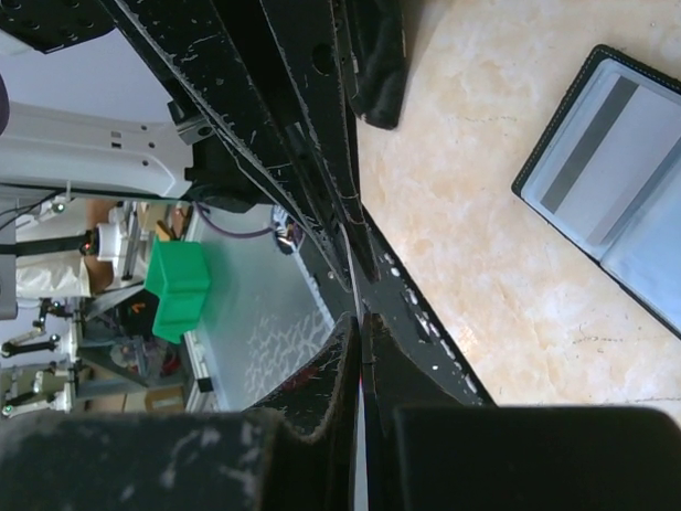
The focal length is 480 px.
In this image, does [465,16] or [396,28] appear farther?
[396,28]

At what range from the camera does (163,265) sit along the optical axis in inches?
33.58

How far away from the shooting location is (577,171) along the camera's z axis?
27.5cm

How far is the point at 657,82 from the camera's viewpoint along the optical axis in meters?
0.240

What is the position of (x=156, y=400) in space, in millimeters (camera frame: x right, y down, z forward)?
(-1395, 1101, 3738)

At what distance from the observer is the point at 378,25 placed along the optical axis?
401 millimetres

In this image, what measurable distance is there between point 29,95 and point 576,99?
0.711m

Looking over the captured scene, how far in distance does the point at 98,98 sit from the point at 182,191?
0.357 m

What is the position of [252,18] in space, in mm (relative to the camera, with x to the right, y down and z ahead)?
(-24, -65, 132)

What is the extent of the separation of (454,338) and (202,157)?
0.970ft

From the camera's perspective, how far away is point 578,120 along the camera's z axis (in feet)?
0.898

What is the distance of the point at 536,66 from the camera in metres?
0.312

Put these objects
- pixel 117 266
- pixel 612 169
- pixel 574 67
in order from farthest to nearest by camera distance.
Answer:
1. pixel 117 266
2. pixel 574 67
3. pixel 612 169

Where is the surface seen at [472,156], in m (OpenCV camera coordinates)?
(0.102, -0.076, 0.361)

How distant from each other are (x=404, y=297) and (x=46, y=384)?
3.359 m

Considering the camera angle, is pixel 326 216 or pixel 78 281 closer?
pixel 326 216

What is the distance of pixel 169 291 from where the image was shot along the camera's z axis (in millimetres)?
839

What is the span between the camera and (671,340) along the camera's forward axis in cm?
24.2

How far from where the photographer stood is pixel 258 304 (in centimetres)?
69.9

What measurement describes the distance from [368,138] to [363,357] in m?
0.398

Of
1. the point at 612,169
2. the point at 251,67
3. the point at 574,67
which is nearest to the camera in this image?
the point at 251,67

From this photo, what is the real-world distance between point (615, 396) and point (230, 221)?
641 mm

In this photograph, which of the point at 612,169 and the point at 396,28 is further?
the point at 396,28
